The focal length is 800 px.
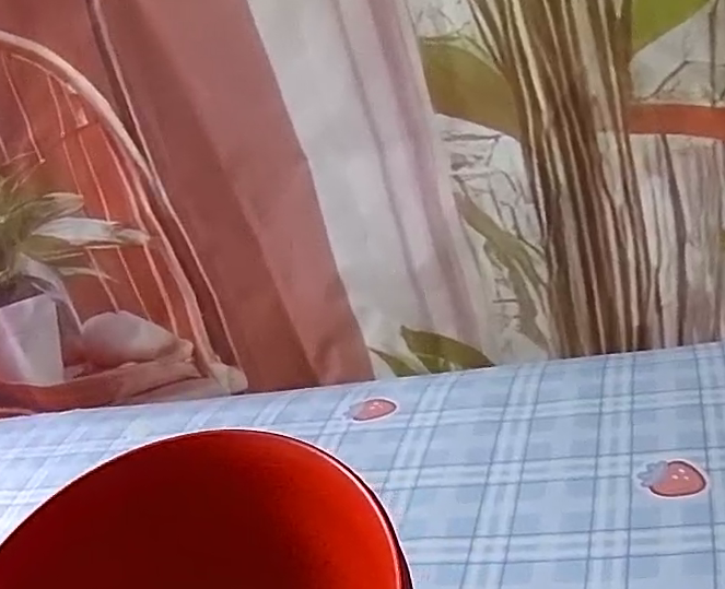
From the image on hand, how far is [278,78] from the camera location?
20.19 inches

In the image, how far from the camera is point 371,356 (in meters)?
0.601

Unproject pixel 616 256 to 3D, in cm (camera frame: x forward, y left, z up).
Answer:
(49.9, -15.7, 2.8)

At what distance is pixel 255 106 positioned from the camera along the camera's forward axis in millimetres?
528

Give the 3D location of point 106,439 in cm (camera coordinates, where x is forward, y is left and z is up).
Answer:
(52.8, 17.2, -9.3)

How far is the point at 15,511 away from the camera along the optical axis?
0.478m

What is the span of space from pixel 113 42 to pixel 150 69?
0.034 meters

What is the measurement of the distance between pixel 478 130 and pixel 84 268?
335 millimetres

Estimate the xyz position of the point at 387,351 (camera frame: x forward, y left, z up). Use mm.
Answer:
(594, -18, -41)

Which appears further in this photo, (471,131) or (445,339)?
(445,339)

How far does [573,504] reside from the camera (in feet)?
1.124

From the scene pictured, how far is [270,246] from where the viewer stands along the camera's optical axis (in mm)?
582

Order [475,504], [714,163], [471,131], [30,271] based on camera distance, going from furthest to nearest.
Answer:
[30,271] > [471,131] > [714,163] > [475,504]

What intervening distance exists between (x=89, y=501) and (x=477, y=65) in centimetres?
35.9

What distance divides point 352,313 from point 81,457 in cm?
21.4

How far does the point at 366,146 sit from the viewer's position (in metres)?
0.521

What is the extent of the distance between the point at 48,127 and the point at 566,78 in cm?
36.9

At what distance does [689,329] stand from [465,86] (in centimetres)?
20.6

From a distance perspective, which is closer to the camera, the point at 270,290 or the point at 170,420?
the point at 170,420

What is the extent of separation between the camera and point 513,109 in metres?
0.476

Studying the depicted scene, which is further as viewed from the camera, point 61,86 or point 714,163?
point 61,86

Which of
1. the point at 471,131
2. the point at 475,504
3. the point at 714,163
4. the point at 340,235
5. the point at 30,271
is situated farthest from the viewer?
the point at 30,271

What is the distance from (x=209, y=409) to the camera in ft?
1.758
